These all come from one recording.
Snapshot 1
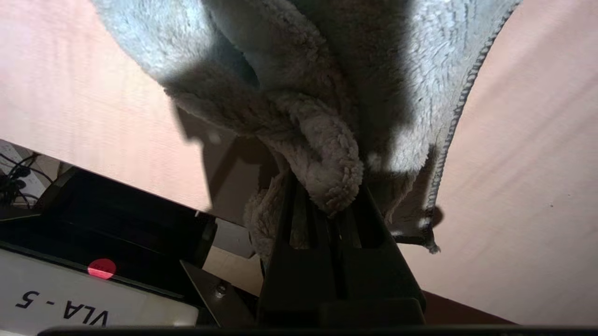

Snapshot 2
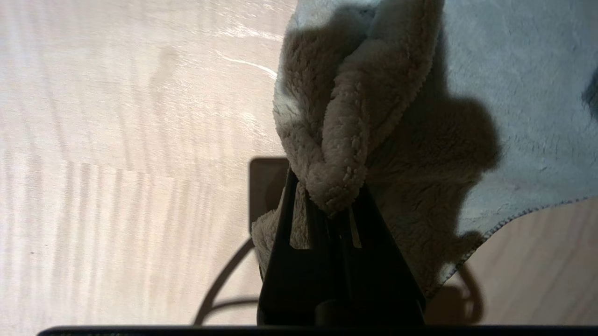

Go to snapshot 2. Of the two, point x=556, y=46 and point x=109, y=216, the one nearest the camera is point x=556, y=46.
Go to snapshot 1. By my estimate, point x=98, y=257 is 0.257 meters from the camera.
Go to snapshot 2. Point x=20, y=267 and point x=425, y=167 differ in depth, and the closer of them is point x=425, y=167.
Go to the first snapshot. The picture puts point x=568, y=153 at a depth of 0.165 meters.
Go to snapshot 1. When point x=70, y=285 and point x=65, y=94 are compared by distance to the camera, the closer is point x=65, y=94.
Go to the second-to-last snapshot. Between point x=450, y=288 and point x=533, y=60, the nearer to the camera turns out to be point x=533, y=60.
